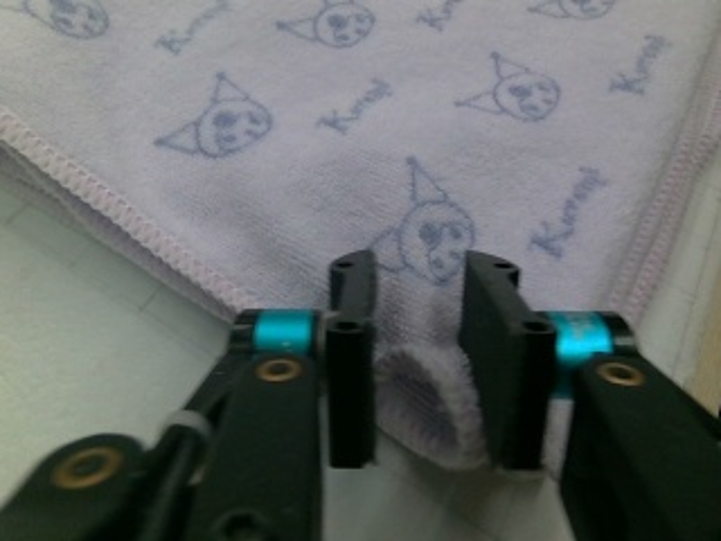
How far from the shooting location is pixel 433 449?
0.097m

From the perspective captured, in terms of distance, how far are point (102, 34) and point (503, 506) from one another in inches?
5.89

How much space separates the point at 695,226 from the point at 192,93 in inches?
5.63

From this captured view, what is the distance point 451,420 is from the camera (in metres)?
0.089

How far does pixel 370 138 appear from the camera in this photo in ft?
0.407

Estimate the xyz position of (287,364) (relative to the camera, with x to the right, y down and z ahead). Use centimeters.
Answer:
(-1.0, 1.3, 7.1)

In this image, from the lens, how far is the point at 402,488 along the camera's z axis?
10.3 cm

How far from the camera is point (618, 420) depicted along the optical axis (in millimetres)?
60

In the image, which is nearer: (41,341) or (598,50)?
(41,341)

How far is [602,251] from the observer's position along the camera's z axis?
11.4 centimetres

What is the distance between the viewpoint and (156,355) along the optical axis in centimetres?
11.6

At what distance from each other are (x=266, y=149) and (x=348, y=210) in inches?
1.01

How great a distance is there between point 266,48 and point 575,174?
0.092 metres

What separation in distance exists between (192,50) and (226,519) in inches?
4.89

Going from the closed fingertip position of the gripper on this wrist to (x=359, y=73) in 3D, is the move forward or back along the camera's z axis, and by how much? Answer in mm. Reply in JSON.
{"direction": "forward", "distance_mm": 26}

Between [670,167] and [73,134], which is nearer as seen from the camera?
[73,134]

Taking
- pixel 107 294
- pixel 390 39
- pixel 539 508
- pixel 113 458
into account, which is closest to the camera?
pixel 113 458

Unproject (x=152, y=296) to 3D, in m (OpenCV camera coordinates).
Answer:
(-0.052, 0.006, 0.123)

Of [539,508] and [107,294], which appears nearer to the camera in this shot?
[539,508]

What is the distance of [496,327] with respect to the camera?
0.079m

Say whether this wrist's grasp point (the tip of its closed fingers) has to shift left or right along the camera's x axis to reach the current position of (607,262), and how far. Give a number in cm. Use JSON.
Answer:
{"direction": "right", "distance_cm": 4.5}

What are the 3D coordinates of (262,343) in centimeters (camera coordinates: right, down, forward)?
(-1.6, 1.2, 7.9)

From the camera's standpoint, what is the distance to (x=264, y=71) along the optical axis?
13.4cm

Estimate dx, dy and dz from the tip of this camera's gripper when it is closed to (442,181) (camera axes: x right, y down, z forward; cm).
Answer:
(0.8, -2.9, 0.7)

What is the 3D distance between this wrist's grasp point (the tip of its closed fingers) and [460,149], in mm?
44

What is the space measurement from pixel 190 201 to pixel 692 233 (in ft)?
0.444

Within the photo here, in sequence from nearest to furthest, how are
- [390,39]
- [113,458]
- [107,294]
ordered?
[113,458] < [107,294] < [390,39]
